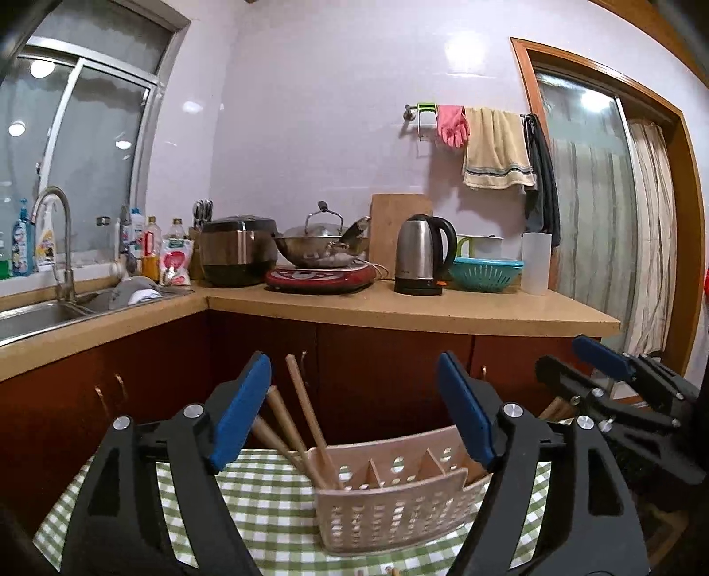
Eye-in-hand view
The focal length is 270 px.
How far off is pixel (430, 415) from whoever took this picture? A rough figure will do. 24in.
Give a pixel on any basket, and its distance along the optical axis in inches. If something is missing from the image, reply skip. (389, 505), 7in
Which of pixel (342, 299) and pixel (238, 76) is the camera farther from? Pixel (238, 76).
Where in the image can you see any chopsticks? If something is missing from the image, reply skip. (311, 418)
